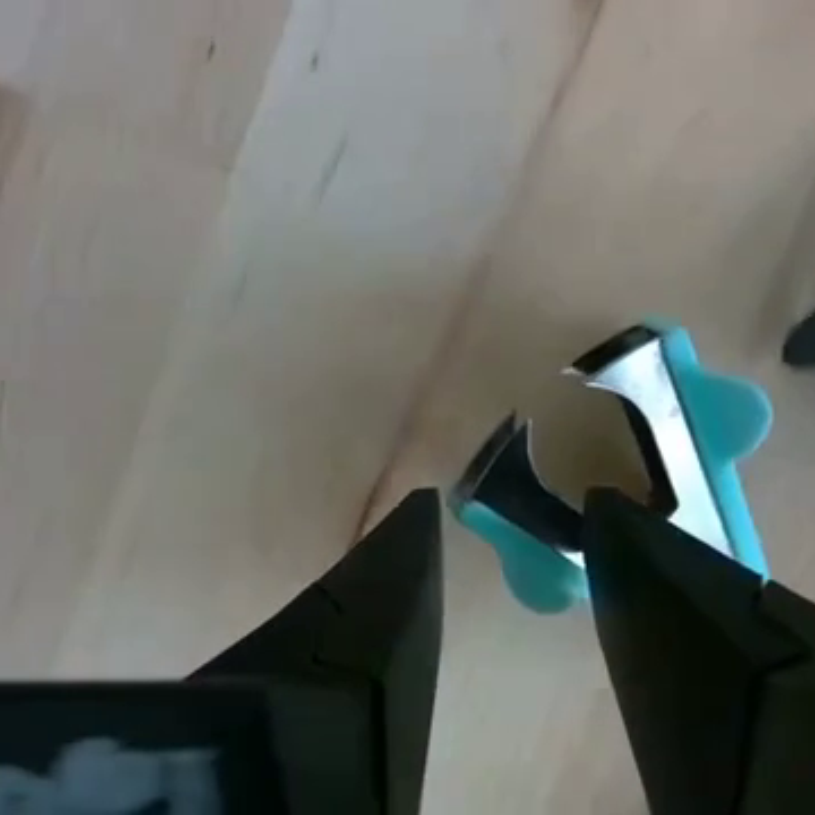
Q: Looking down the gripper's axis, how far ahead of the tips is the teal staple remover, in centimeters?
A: 1.3 cm
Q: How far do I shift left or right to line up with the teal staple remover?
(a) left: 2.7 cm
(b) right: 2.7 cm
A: (b)
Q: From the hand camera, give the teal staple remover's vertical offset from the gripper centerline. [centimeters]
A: up: 1.5 cm
